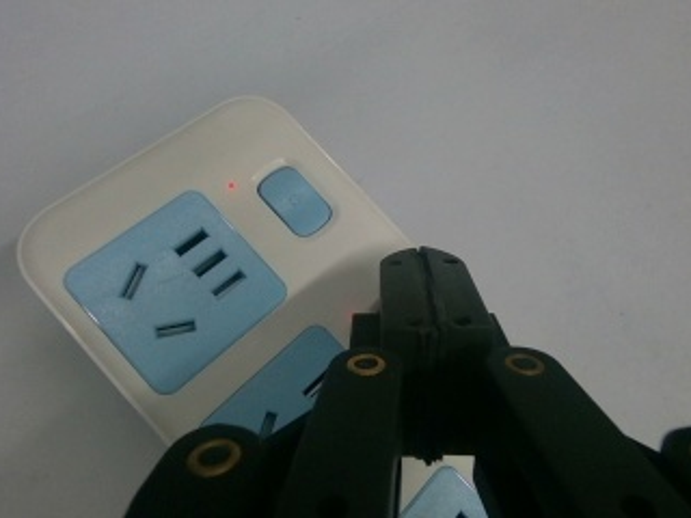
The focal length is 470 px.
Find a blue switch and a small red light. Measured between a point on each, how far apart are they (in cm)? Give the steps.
Blue switch: pixel (296, 199), depth ≈ 11.3 cm
Small red light: pixel (232, 184), depth ≈ 11.0 cm
Difference across the image ≈ 1.5 cm
Depth difference = 11.3 - 11.0 = 0.3 cm
Total distance = √(difference across the image² + depth difference²) = √(1.5² + 0.3²) = 1.5 cm
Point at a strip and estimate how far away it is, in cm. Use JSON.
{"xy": [137, 216], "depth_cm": 10.3}
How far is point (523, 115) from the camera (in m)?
0.178
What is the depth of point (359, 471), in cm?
5.3
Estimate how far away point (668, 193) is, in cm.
18.4
